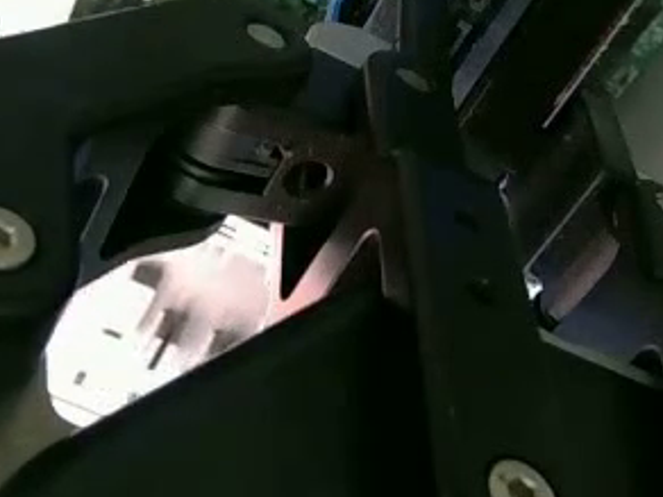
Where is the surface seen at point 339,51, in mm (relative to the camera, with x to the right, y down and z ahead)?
(1, -27, 122)

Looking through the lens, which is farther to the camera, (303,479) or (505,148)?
(505,148)

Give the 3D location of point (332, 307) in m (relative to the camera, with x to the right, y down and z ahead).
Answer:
(0.000, 0.005, 0.087)

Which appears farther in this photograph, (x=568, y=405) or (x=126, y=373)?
(x=126, y=373)

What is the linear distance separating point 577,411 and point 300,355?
2.8cm

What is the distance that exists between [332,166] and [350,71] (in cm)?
1.5

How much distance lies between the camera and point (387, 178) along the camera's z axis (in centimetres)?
9.6

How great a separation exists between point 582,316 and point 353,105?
4.3 centimetres

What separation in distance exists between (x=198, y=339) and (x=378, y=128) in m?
0.527

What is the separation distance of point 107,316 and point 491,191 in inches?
21.39

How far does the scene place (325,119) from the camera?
111mm

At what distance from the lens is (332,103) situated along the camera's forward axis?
0.374 ft

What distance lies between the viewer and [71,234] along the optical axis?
7.6cm

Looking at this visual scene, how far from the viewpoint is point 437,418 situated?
7.1 centimetres

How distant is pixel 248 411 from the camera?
0.073 metres

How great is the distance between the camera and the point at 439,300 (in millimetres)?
81

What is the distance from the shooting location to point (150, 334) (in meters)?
0.612

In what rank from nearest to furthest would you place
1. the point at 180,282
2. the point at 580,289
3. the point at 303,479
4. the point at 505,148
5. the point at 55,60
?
the point at 303,479
the point at 55,60
the point at 580,289
the point at 505,148
the point at 180,282

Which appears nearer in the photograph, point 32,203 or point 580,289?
point 32,203

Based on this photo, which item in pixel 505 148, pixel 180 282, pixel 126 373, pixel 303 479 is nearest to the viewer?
pixel 303 479

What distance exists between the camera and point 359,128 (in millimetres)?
111

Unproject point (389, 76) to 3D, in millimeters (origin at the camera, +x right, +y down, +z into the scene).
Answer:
(7, -22, 112)

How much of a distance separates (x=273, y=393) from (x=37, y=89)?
38 millimetres
